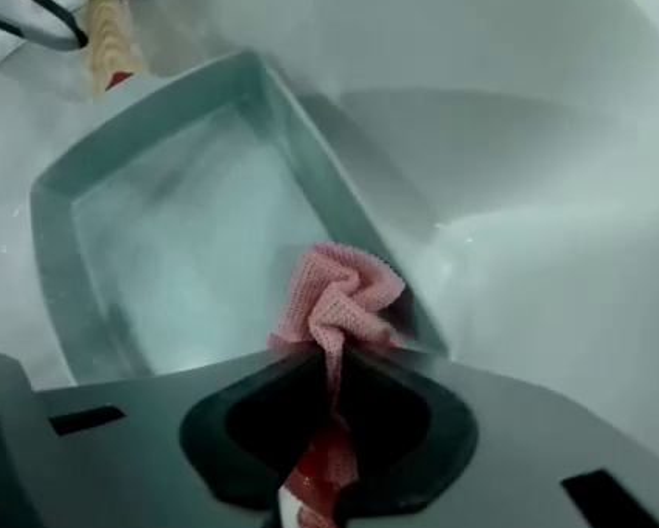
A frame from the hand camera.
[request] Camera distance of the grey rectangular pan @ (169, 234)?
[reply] Roughly 12.4cm.
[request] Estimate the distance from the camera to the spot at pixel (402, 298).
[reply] It's 10.5cm away.
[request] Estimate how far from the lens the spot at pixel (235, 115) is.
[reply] 12.8cm, roughly.
